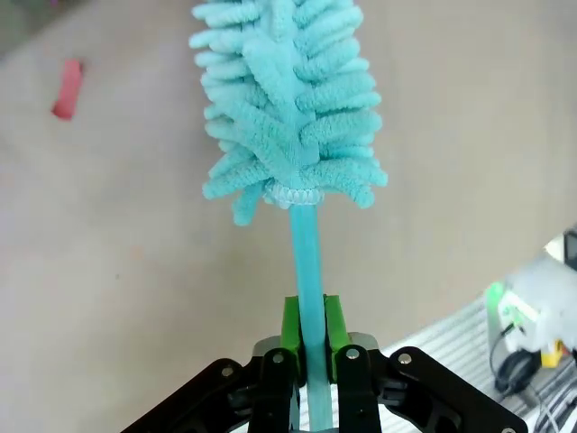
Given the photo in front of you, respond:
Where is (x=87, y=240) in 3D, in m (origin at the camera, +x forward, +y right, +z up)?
(0.239, -0.171, -0.016)

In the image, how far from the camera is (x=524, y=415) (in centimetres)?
53.8

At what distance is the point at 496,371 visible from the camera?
22.88 inches

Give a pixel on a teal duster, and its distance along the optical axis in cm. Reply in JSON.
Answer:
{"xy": [288, 118], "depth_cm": 9.7}

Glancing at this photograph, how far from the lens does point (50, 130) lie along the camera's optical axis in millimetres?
210

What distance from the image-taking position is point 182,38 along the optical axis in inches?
8.46

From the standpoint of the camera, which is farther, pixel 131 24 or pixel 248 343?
pixel 248 343

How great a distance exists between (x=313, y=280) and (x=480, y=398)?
7.0 cm

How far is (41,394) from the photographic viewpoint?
0.869 feet

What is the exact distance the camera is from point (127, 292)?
25.6 cm

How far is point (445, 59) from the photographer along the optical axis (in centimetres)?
25.6

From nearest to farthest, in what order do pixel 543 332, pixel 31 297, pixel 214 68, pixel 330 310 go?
pixel 214 68 < pixel 330 310 < pixel 31 297 < pixel 543 332

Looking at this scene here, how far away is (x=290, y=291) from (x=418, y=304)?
0.137 meters

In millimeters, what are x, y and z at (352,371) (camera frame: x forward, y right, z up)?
(93, 19, -46)

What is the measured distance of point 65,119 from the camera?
0.211m

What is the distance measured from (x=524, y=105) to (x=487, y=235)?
0.506ft

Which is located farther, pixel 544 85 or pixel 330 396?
pixel 544 85

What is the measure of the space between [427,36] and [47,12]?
34.3 cm
